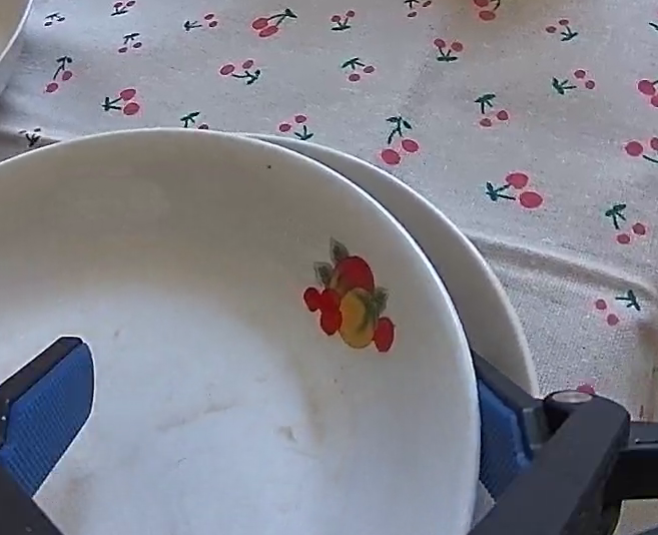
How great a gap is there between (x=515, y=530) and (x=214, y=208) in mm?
110

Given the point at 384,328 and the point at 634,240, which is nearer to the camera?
the point at 384,328

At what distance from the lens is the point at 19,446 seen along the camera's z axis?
0.099m

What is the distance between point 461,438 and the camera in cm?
11.1

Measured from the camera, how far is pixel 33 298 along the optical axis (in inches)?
6.92

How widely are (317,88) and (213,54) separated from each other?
0.050 metres

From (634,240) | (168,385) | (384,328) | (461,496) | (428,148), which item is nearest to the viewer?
(461,496)

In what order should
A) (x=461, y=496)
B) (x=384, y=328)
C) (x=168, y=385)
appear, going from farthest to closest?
(x=168, y=385) > (x=384, y=328) > (x=461, y=496)

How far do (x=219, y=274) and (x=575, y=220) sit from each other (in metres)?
0.105

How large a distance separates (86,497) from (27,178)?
0.077 metres

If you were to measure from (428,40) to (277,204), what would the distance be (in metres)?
0.131

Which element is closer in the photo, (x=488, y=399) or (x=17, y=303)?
(x=488, y=399)

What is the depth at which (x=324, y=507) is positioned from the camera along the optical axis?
5.39 inches

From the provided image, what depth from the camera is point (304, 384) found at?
5.95 inches

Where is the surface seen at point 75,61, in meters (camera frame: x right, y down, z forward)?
(-0.105, -0.085, 0.289)

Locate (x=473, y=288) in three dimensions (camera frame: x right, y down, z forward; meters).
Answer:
(0.029, 0.004, 0.151)

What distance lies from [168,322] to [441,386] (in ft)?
0.236

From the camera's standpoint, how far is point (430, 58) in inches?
9.90

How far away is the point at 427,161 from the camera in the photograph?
229 mm

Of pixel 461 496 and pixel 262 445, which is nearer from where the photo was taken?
pixel 461 496

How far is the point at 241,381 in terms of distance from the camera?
0.159 metres

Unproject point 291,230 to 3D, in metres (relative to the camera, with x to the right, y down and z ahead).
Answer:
(-0.008, -0.007, 0.153)

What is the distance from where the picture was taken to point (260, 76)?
0.869ft
